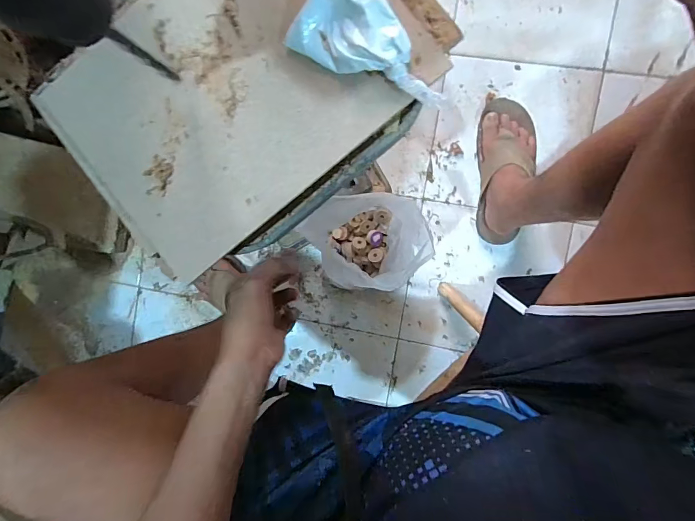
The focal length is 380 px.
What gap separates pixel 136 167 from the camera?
31.1 centimetres

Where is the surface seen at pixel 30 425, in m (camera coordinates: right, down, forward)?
(-0.280, 0.145, 0.339)

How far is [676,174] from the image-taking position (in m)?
0.289

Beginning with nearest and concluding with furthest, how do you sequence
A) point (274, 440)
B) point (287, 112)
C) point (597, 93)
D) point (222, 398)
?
point (287, 112)
point (222, 398)
point (274, 440)
point (597, 93)

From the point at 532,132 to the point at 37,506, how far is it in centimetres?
87.2

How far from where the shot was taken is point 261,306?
0.374m

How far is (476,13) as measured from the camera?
0.746 m

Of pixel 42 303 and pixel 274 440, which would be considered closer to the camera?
pixel 274 440

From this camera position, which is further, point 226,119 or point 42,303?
point 42,303

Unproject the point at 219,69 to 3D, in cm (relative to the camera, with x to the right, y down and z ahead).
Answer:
(-10.4, -15.5, 30.0)

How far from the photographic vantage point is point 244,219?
310 millimetres

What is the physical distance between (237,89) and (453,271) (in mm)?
604

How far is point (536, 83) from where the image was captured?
29.44 inches

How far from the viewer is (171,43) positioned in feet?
0.992

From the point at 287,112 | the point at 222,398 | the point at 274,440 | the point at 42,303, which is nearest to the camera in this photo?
the point at 287,112

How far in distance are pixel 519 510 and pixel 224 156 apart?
0.337 metres

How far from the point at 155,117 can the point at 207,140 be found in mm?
48

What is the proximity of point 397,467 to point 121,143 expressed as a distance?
36.7 cm

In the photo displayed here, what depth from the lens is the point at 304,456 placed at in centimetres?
40.0

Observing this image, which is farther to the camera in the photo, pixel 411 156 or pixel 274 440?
pixel 411 156

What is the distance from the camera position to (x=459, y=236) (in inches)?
31.07

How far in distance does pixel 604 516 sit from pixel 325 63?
0.352 metres

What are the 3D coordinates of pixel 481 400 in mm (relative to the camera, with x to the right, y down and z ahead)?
(126, 131, 370)
